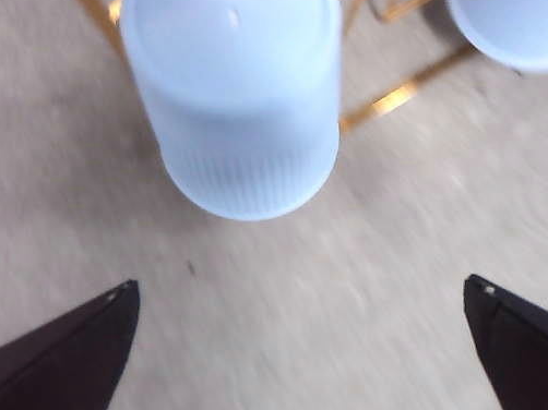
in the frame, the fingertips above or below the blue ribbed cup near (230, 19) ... below
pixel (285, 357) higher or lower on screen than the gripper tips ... lower
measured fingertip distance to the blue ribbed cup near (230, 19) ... 0.08 metres
